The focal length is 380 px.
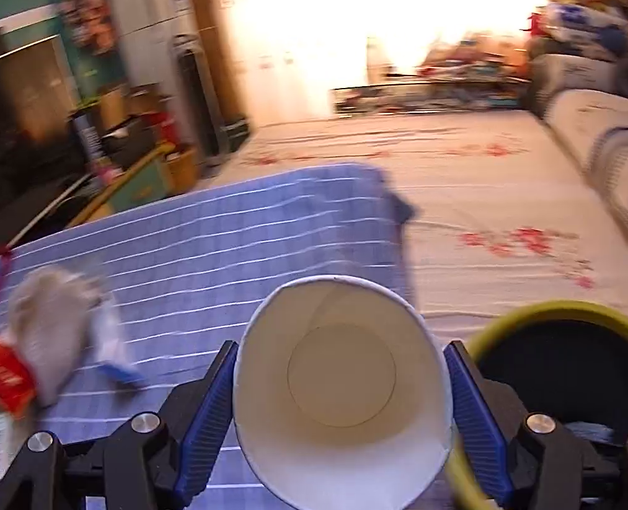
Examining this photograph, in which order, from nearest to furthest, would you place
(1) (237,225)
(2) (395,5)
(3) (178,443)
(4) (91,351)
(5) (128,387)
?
(3) (178,443) → (5) (128,387) → (4) (91,351) → (1) (237,225) → (2) (395,5)

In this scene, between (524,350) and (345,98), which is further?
(345,98)

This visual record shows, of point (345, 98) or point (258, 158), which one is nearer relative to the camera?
point (258, 158)

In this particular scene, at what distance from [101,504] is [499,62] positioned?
2713 millimetres

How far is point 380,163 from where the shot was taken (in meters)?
1.705

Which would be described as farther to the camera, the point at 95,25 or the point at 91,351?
the point at 95,25

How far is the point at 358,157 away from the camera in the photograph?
70.69 inches

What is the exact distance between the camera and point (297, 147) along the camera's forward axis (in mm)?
2090

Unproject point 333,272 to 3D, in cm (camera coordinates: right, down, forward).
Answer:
(1.7, 1.6, 33.3)

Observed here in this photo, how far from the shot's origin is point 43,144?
155.4 centimetres

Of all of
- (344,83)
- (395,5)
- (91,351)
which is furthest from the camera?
(344,83)

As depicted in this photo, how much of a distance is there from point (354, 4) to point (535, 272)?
2171 millimetres

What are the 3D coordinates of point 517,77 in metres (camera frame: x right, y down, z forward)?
(1.285, -1.151, 2.001)

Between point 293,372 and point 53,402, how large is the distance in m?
0.285

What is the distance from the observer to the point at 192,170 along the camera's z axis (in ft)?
7.646

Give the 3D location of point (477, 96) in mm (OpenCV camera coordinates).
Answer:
(1009, -999, 2082)

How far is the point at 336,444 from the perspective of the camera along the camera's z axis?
0.336 feet

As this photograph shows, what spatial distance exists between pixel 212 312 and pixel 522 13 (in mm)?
2772

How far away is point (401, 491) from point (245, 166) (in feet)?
6.747

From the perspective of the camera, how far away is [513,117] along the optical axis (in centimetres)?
193.5

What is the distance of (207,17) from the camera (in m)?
2.316

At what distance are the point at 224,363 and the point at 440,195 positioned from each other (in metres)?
1.406

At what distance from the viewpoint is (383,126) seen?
6.956ft
